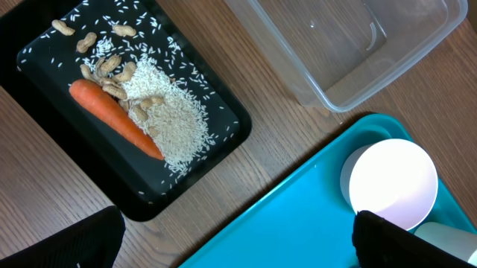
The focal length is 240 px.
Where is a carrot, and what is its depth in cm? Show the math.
Position in the image: (93, 99)
Opposite edges: (74, 82), (161, 160)
Size in the image = √((161 − 74)² + (160 − 82)²) = 117 px
Real size ≈ 13.3 cm
Depth = focal length × real size / size in the image = 240 × 13.3 / 117 = 27.3 cm
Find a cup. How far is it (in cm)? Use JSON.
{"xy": [388, 179], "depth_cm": 33.3}
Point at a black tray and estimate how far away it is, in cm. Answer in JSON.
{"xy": [95, 146], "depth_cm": 30.6}
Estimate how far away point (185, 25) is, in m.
0.312
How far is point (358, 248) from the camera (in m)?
0.093
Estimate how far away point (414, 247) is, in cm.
6.5
